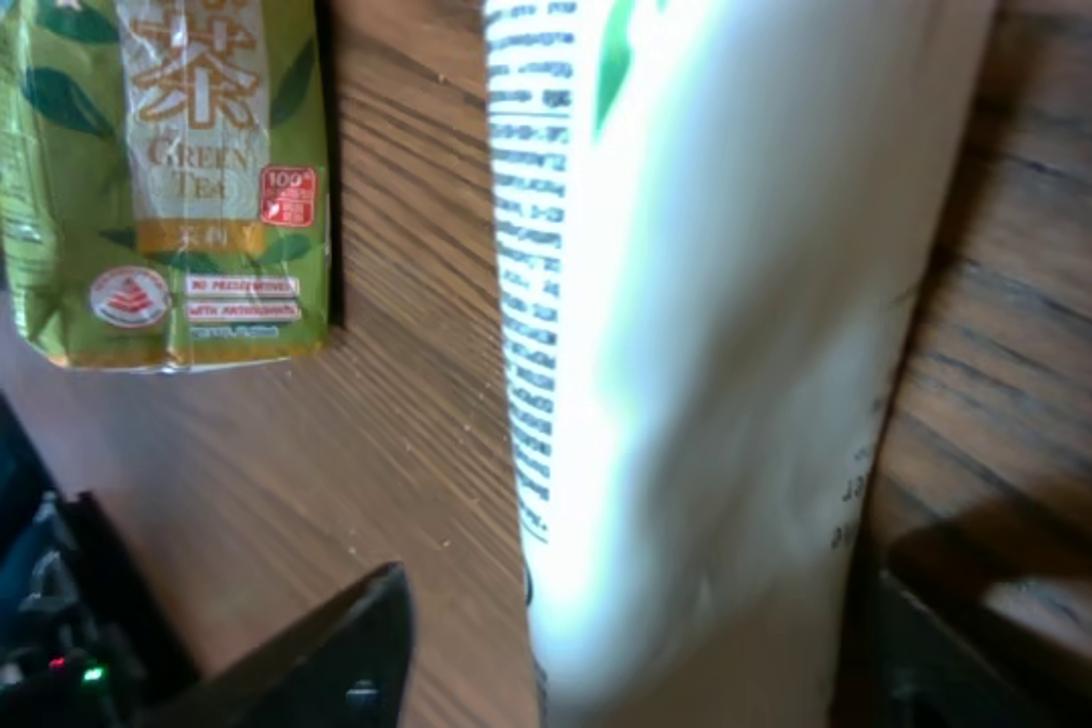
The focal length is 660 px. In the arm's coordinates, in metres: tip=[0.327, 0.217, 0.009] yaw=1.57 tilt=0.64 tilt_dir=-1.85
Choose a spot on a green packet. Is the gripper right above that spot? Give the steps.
Green packet: pixel (164, 142)
Going straight down, the gripper lands at: (639, 601)
Offset right in the picture ≈ -0.115 m
Offset up in the picture ≈ 0.066 m
Picture right, in the arm's axes = (cos(yaw), sin(yaw)) = (cos(1.57), sin(1.57)) = (0.001, 1.000)
Picture up, in the arm's axes = (-sin(yaw), cos(yaw)) = (-1.000, 0.001)
Move = offset right * picture right + offset up * picture up = -0.115 * (0.001, 1.000) + 0.066 * (-1.000, 0.001) = (-0.066, -0.115) m
Goal = tip + move = (0.327, 0.217) + (-0.066, -0.115) = (0.261, 0.102) m
Length of the move = sqrt((-0.066)^2 + (-0.115)^2) = 0.133 m
Lined up (within 0.02 m)? 0.133 >= 0.02, so no
